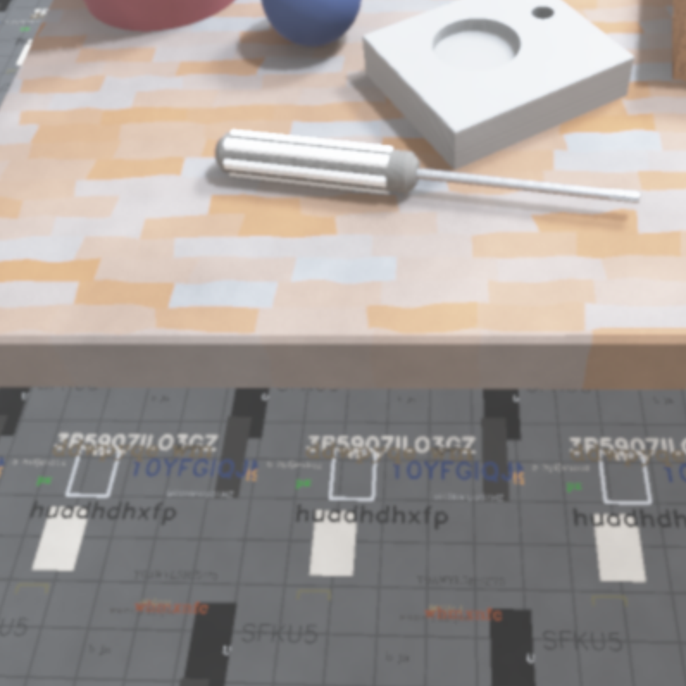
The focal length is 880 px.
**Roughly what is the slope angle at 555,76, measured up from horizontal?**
1 deg

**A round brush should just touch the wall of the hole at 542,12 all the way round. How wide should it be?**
1.0 centimetres

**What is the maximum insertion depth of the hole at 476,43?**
0.6 centimetres

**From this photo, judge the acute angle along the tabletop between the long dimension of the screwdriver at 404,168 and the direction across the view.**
15 deg

